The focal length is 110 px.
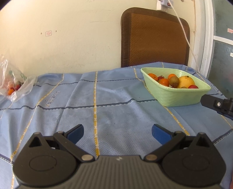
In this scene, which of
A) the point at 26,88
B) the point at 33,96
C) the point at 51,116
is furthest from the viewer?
the point at 33,96

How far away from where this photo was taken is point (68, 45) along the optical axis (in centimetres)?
38.3

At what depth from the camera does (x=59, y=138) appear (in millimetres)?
77

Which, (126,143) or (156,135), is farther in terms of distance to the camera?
(126,143)

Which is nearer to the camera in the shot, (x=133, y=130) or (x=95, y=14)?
(x=133, y=130)

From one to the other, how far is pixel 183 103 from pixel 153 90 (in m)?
0.081

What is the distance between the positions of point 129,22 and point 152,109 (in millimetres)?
355

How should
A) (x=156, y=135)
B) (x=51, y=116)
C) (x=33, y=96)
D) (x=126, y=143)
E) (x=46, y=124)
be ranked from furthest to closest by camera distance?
(x=33, y=96), (x=51, y=116), (x=46, y=124), (x=126, y=143), (x=156, y=135)

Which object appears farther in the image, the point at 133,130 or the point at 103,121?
the point at 103,121

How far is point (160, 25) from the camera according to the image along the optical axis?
0.372 m

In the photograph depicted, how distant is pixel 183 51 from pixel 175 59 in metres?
0.076

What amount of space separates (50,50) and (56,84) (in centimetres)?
17.1

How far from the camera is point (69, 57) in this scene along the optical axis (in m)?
0.412

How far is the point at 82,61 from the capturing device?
435 millimetres

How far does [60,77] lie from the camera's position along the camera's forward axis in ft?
1.354

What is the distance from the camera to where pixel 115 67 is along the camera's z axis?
475 millimetres

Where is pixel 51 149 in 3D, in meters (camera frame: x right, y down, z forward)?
(-0.048, 0.035, 0.059)

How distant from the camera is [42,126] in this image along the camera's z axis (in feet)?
0.550

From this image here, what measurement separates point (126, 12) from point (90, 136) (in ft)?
1.453

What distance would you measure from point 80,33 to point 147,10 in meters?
0.297

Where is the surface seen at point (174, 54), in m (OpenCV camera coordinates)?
(0.278, -0.228, 0.464)

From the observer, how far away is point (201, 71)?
17.87 inches

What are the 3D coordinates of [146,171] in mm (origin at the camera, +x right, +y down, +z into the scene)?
(14, 38, 47)
